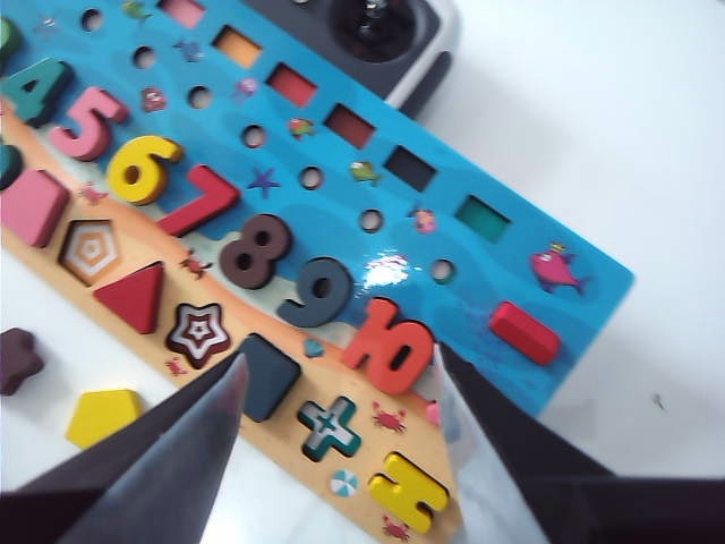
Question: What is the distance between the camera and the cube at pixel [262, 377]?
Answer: 25.5cm

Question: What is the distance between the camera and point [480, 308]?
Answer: 25.2cm

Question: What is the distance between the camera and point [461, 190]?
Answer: 25.6cm

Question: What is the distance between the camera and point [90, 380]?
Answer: 26.8cm

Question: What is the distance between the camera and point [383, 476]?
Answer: 25.3cm

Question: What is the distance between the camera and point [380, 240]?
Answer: 25.8cm

